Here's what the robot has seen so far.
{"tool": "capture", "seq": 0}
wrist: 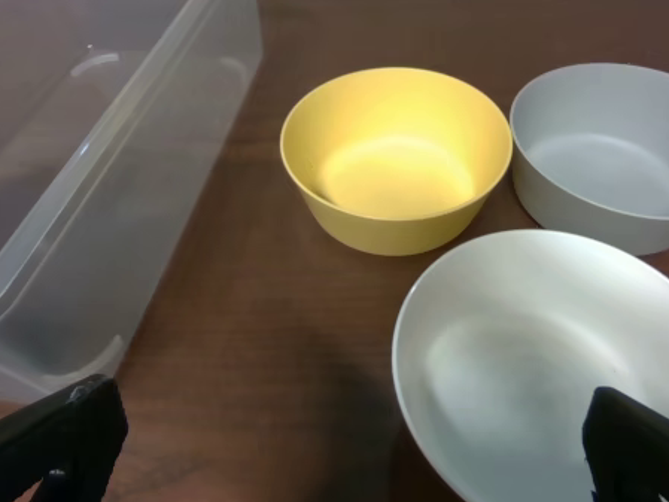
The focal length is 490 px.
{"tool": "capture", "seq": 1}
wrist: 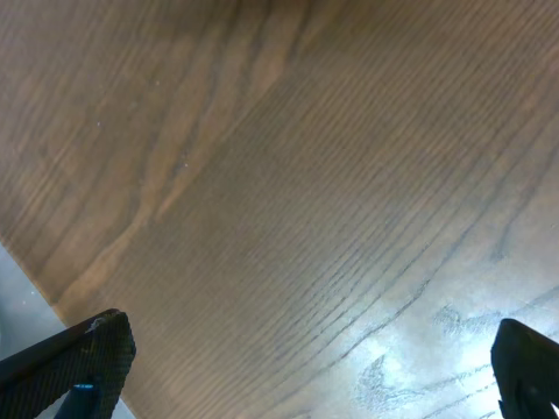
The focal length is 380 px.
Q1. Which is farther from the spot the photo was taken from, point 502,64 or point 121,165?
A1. point 121,165

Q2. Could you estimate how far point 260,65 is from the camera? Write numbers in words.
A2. twenty-five centimetres

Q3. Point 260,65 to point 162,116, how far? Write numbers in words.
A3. eight centimetres

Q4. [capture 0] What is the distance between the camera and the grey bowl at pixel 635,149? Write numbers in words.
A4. twenty-eight centimetres

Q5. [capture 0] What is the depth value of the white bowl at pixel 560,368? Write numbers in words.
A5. twenty-one centimetres

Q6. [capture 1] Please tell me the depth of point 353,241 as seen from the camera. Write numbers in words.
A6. twenty-five centimetres

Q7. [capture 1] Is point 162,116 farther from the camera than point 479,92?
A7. yes

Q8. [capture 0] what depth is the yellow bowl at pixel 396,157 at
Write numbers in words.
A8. thirty centimetres

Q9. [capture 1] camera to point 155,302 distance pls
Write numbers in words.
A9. thirty centimetres

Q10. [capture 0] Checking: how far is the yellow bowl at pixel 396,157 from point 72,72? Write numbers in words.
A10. twenty-eight centimetres

